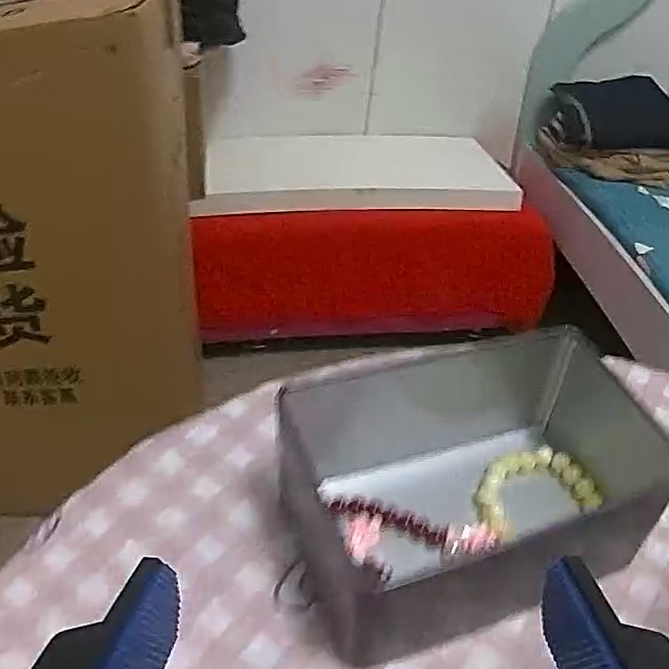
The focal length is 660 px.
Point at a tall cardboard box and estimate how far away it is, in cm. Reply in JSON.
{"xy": [5, 147], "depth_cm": 64.5}
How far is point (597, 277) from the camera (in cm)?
124.6
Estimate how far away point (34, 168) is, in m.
0.675
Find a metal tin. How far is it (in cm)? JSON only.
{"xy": [412, 434], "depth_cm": 30.5}
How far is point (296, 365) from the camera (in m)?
1.450
